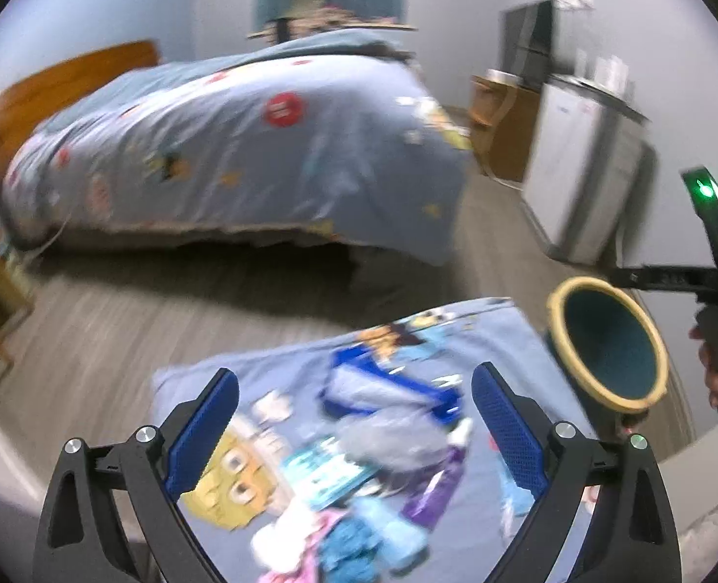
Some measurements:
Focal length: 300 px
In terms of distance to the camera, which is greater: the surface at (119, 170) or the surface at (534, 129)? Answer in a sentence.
Depth comparison of the surface at (119, 170) and the surface at (534, 129): the farther is the surface at (534, 129).
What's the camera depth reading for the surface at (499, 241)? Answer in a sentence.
The estimated depth of the surface at (499, 241) from the camera is 0.951 m.
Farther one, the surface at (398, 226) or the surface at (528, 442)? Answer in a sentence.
Of the pair the surface at (398, 226) and the surface at (528, 442), the one farther out is the surface at (398, 226).
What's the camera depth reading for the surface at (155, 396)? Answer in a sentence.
The camera is separated from the surface at (155, 396) by 0.323 m.
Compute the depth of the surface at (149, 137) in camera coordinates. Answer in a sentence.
The surface at (149, 137) appears at a camera distance of 0.525 m.
